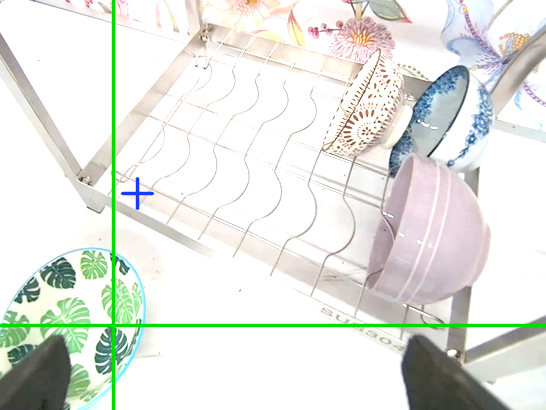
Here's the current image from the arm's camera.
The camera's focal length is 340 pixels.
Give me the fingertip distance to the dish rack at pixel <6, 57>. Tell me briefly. I'd put it at 257mm.
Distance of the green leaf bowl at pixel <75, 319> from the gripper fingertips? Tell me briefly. Around 291mm, I'd say.
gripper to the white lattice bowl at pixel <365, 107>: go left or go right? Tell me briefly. My answer: right.
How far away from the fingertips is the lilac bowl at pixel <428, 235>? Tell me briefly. Looks like 189mm.
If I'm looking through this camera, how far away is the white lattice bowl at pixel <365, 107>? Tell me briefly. 321mm.
